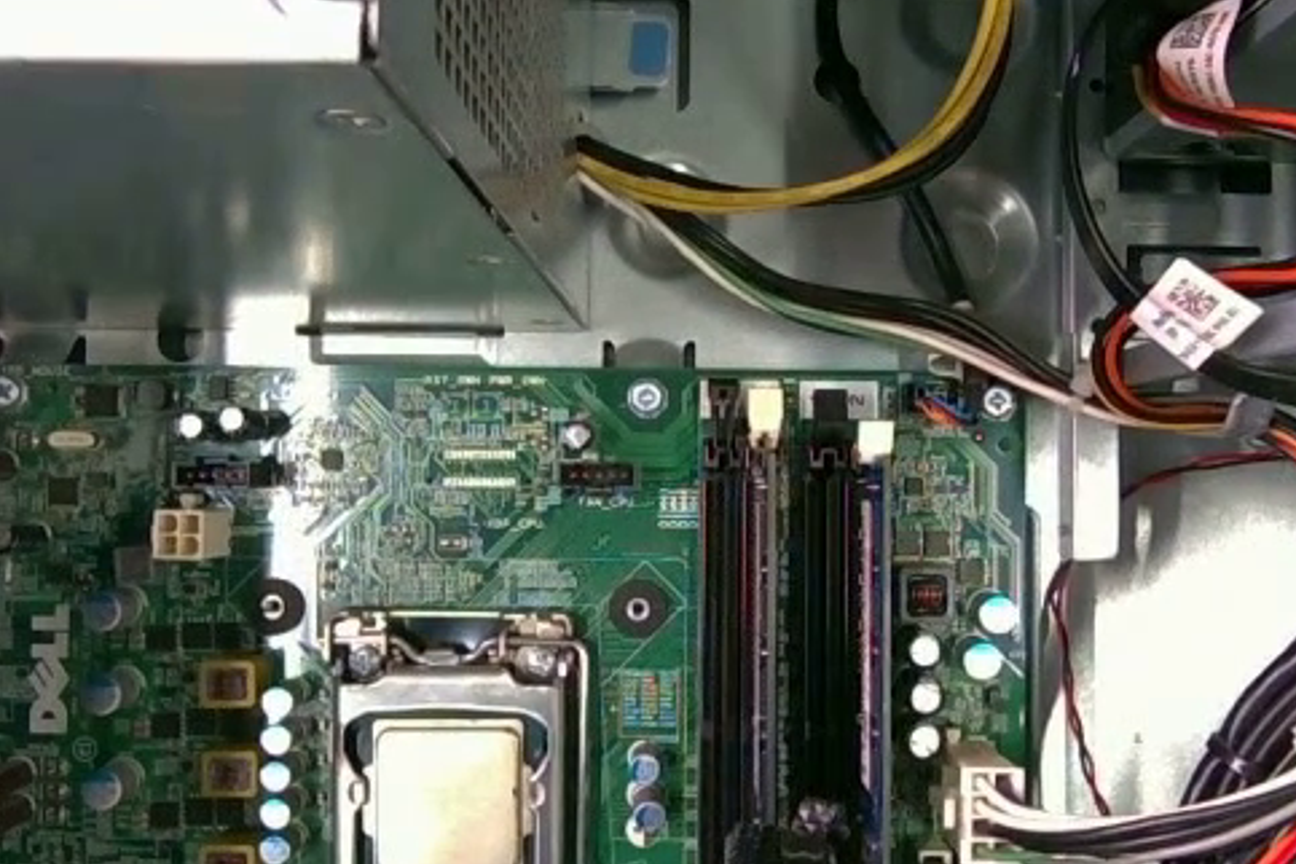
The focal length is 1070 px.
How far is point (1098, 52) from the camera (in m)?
0.231
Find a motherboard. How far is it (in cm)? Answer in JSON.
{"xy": [293, 693], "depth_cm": 21.7}
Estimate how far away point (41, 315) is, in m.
0.210
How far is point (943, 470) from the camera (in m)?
0.222
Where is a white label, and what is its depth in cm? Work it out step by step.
Position in the image: (1192, 317)
Edge pixels: (1157, 282), (1229, 342)
Size in the image = sqrt((1229 - 1157)^2 + (342 - 282)^2) = 94 px
Real size ≈ 1.3 cm
Distance = focal length * real size / size in the image = 1070 * 1.3 / 94 = 14.8 cm
